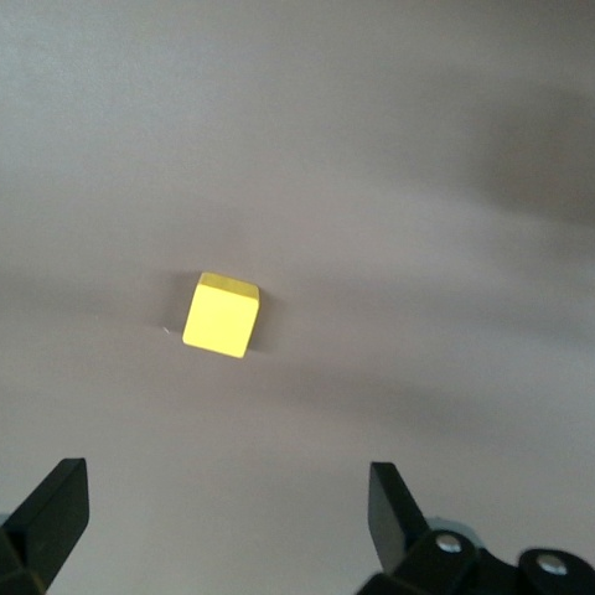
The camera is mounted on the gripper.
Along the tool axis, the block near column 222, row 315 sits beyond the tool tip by 212 mm.
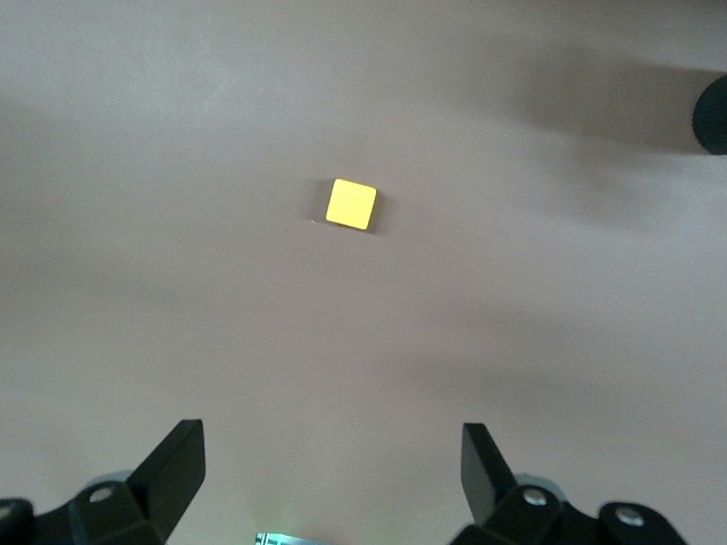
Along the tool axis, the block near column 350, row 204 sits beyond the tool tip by 366 mm.
